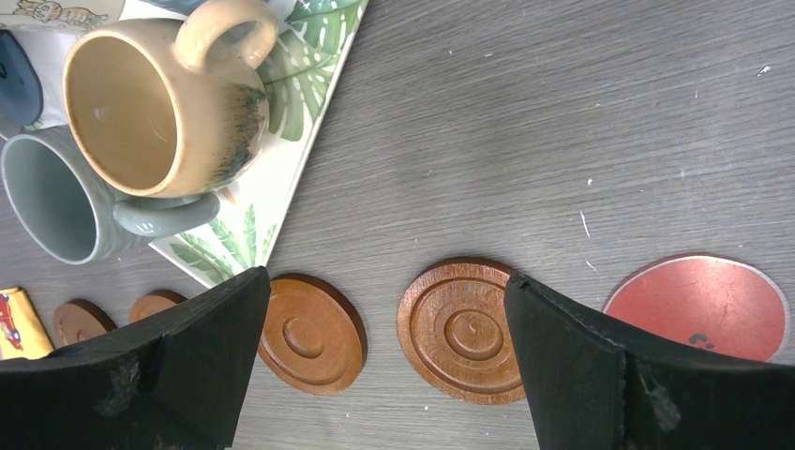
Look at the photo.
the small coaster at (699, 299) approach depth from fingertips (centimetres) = 3.2
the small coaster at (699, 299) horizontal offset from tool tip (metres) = right: 0.175
